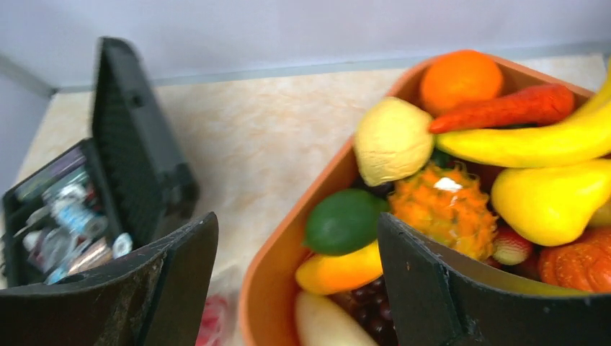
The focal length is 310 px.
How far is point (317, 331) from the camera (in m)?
0.32
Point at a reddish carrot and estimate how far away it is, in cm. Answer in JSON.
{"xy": [542, 104], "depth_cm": 26.8}
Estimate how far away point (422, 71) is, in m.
0.34
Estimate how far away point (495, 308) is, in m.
0.06
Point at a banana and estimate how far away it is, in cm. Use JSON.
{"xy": [569, 142], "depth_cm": 24.3}
